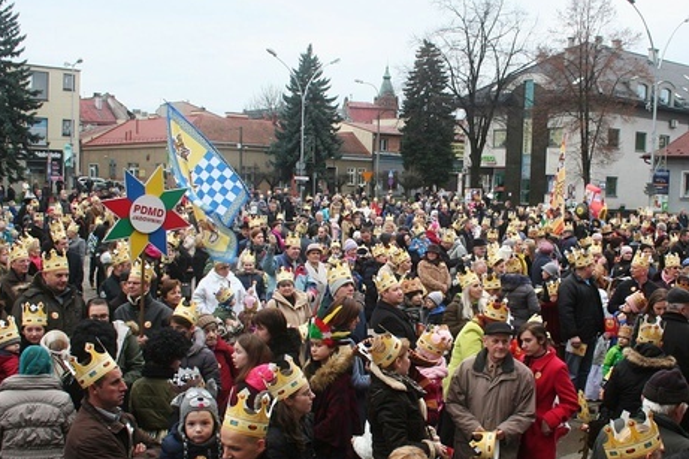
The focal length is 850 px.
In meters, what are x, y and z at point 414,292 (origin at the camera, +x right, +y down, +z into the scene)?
(0.79, 0.70, 9.50)

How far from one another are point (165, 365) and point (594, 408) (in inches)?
201

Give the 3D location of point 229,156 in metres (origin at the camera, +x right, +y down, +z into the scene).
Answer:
(-10.39, -6.64, 79.05)

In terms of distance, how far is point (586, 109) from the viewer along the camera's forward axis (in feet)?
150

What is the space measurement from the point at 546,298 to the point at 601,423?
4092mm

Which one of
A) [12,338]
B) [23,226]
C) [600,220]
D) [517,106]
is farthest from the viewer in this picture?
[517,106]

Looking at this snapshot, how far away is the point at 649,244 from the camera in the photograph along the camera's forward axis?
1606cm

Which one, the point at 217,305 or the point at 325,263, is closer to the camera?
the point at 217,305

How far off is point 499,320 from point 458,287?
674 cm

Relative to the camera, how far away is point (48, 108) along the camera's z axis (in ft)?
233

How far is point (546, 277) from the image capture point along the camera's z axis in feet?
39.0

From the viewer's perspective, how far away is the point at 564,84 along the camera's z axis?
160 ft

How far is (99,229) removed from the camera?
18.1m

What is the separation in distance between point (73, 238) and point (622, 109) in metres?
43.2

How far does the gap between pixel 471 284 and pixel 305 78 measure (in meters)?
54.3

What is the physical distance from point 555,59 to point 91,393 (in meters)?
45.9

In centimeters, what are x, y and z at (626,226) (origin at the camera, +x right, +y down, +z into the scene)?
(743, -8, 2197)

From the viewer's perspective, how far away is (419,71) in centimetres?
6172

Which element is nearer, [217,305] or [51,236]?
[217,305]

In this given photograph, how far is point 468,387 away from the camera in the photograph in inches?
244

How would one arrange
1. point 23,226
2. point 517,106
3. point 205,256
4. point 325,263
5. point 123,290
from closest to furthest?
point 123,290 → point 325,263 → point 205,256 → point 23,226 → point 517,106

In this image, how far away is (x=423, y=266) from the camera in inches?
465

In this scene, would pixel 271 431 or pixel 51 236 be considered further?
pixel 51 236
